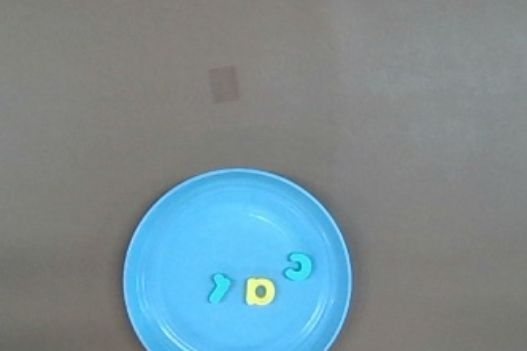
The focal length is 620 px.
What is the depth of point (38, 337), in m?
0.557
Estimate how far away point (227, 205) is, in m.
0.546
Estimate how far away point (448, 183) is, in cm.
55.5
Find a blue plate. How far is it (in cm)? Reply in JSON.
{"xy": [237, 273], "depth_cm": 55.2}
